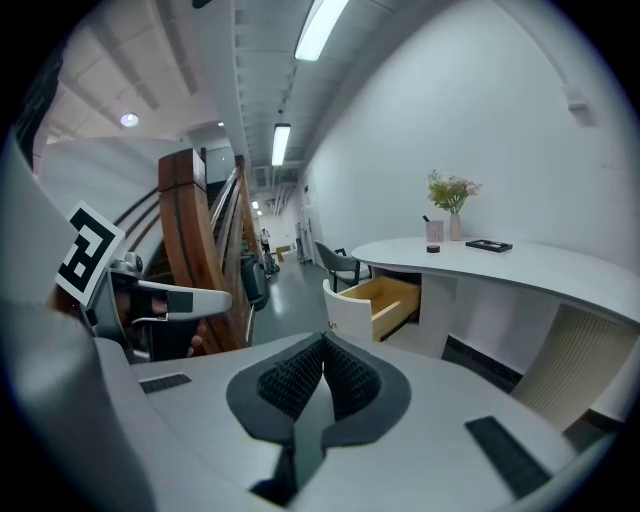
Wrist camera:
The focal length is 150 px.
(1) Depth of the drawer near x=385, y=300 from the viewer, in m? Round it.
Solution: 0.67 m
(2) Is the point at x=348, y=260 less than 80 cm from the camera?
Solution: no
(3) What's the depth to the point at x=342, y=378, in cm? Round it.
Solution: 8 cm
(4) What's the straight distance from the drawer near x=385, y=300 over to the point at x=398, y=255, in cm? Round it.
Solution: 25 cm
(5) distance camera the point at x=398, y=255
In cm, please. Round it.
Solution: 54 cm
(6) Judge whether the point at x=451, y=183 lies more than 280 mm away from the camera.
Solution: yes
